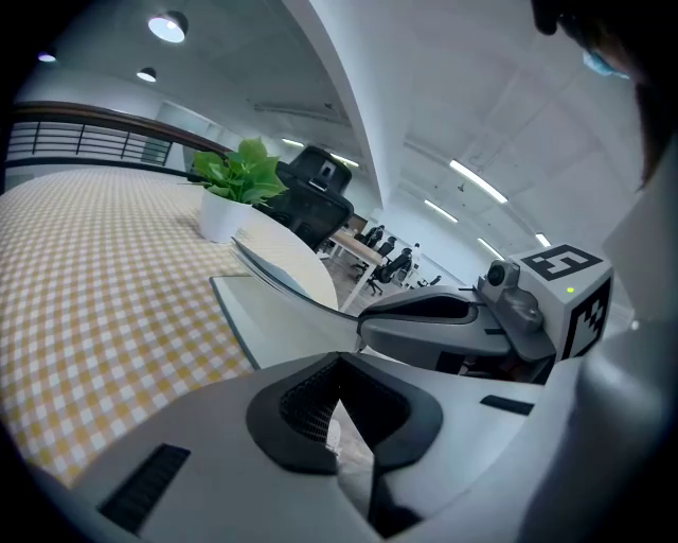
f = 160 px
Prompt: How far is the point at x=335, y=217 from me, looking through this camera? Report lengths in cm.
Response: The depth is 87.2 cm.

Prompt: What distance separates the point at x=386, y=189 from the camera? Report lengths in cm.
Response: Looks like 442.6 cm.

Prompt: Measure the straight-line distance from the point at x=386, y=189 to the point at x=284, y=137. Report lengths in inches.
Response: I get 167.4 in.

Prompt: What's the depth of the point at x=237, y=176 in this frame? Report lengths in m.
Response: Maybe 0.252 m.

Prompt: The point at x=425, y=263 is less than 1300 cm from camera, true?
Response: Yes

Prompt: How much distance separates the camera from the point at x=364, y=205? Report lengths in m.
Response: 5.424 m or so.

